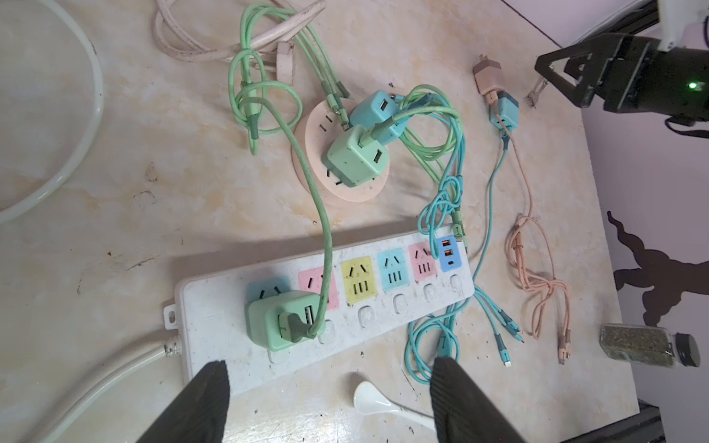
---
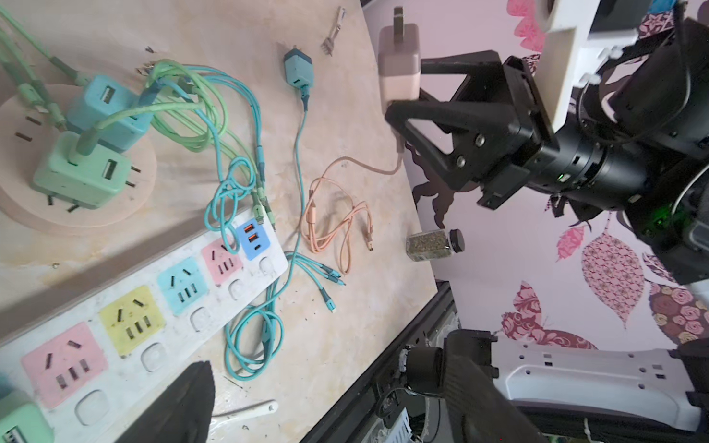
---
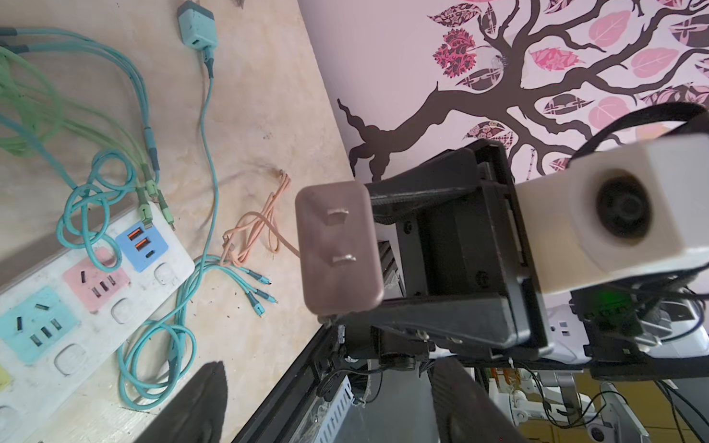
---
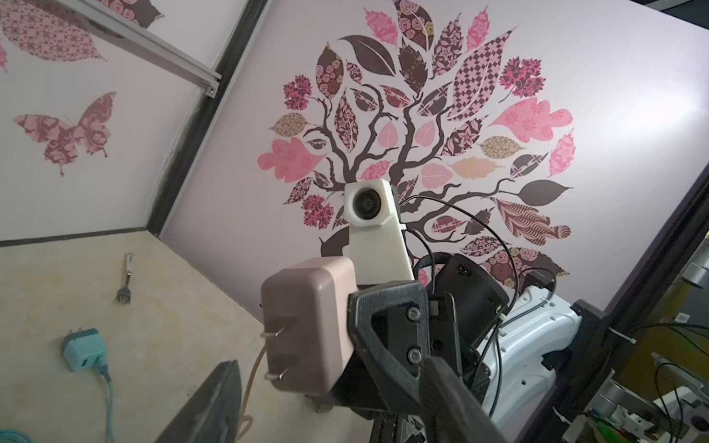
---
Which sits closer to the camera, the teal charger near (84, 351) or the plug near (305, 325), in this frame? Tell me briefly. Pretty sure it's the plug.
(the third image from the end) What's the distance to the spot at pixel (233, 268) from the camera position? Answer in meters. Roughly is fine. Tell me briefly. About 0.30 meters from the camera.
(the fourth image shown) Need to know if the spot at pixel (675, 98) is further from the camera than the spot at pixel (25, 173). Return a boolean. True
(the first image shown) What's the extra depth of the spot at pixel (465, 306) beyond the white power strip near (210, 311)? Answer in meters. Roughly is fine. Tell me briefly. I'd say 0.20 meters.
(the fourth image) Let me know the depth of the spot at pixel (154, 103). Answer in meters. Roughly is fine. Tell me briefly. Roughly 0.71 meters from the viewpoint.
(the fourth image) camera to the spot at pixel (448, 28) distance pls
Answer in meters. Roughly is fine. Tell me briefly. Depth: 0.71 meters.
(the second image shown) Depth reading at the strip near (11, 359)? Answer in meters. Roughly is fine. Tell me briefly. About 0.17 meters from the camera.
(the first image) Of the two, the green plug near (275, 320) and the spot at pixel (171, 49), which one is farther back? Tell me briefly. The spot at pixel (171, 49) lies farther out.
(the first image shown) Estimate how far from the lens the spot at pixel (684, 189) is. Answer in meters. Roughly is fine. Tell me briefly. That's 0.67 meters.
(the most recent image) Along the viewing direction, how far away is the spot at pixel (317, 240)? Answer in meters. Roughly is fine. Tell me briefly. 0.80 meters or so.
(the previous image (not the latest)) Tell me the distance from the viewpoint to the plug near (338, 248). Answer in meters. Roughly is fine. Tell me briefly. Looks like 0.11 meters.
